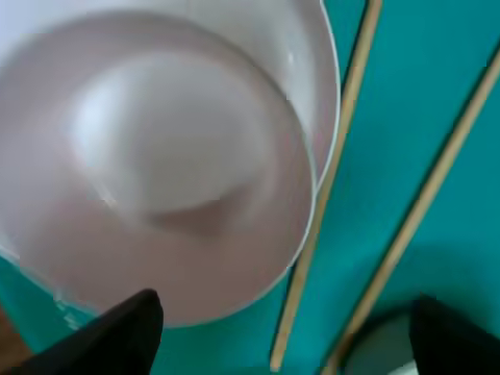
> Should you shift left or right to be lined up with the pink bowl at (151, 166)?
Left.
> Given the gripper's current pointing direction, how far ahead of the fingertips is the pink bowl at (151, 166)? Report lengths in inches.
3.3 inches.
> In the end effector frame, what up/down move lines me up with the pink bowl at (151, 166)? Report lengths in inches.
Up 0.3 inches.
